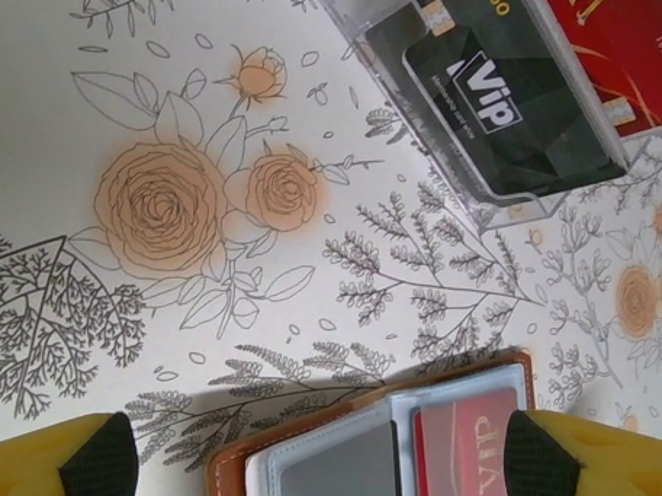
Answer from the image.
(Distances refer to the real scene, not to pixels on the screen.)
How far would I have to move to get from pixel (481, 425) to pixel (23, 39) in a straight line? Don't use digits.
=> two hundred two millimetres
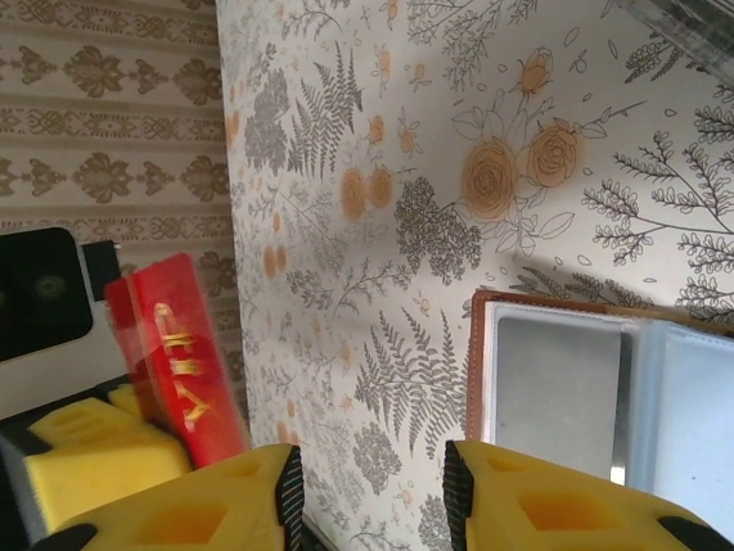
How far would I have to move to get from pixel (648, 290) to pixel (707, 94) in a straight line? Don't use digits.
=> seventy millimetres
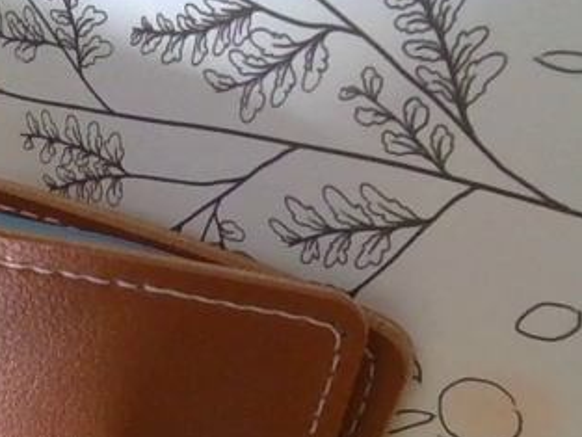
How far would I have to move to get from pixel (259, 216) to pixel (54, 359) in a straight line? Don't use digits.
=> thirty millimetres
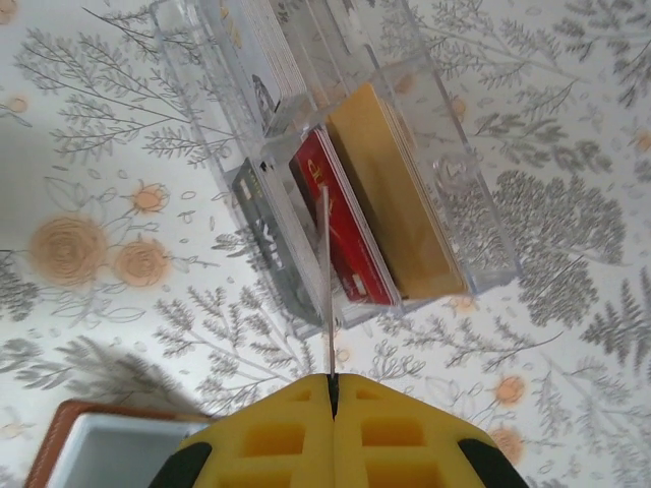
How far would I have to move to get from pixel (598, 398) to pixel (283, 448) in a straight line? Don't use digits.
=> two hundred ninety-two millimetres
